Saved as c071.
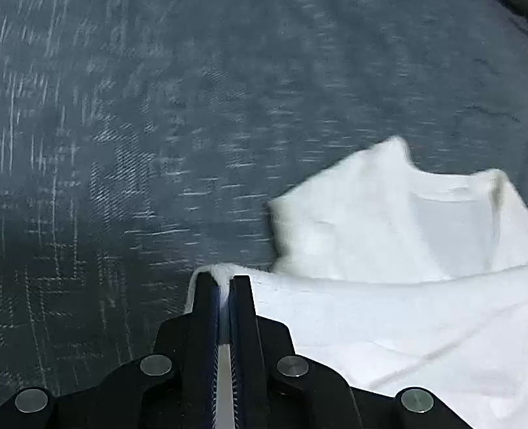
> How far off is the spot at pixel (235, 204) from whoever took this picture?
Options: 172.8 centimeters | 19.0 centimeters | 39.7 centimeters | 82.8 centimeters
19.0 centimeters
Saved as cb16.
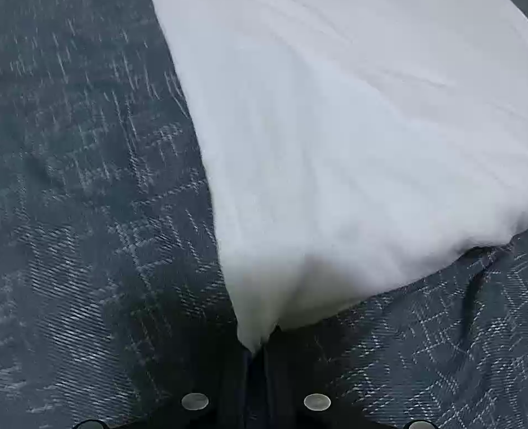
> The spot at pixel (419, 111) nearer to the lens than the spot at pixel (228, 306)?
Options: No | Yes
No
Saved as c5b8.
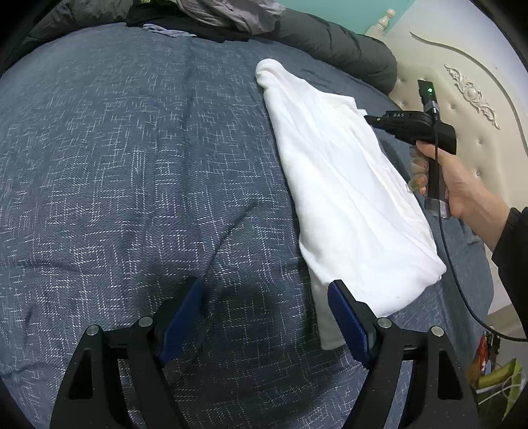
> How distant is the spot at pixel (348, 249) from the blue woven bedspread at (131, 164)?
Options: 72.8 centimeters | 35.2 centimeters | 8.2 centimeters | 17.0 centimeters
17.0 centimeters
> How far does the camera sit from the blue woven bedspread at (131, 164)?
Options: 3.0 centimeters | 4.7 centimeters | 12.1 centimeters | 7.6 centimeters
12.1 centimeters
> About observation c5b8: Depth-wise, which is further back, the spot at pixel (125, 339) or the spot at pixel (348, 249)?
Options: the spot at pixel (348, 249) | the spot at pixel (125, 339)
the spot at pixel (348, 249)
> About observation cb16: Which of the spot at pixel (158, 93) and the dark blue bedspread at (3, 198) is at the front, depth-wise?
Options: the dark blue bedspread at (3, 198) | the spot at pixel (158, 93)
the dark blue bedspread at (3, 198)
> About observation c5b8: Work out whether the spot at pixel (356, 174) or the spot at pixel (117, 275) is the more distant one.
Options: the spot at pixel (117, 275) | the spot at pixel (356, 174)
the spot at pixel (356, 174)
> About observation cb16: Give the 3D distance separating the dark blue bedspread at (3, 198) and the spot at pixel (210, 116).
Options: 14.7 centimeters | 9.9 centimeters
9.9 centimeters
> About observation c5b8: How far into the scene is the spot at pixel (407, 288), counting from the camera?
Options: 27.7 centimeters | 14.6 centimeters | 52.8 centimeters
14.6 centimeters
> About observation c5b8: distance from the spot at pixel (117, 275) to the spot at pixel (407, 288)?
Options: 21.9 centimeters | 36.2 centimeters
21.9 centimeters
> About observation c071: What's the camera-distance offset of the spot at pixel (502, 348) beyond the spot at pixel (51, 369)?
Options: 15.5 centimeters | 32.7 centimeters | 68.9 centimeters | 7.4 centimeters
15.5 centimeters
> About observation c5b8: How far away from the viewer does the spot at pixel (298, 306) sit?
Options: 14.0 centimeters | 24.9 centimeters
14.0 centimeters
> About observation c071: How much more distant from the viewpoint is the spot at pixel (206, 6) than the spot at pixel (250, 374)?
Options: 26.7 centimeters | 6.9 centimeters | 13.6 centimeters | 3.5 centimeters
13.6 centimeters
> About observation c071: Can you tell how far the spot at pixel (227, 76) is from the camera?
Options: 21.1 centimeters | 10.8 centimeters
21.1 centimeters
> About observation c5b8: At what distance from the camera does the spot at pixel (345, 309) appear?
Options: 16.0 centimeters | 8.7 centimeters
8.7 centimeters
